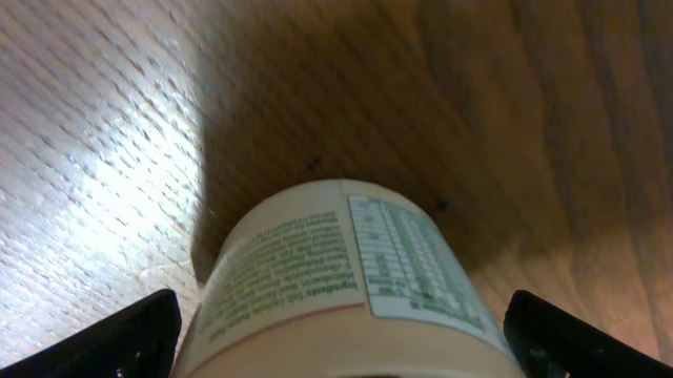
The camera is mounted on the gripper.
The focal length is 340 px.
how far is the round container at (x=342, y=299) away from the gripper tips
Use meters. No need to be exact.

0.04

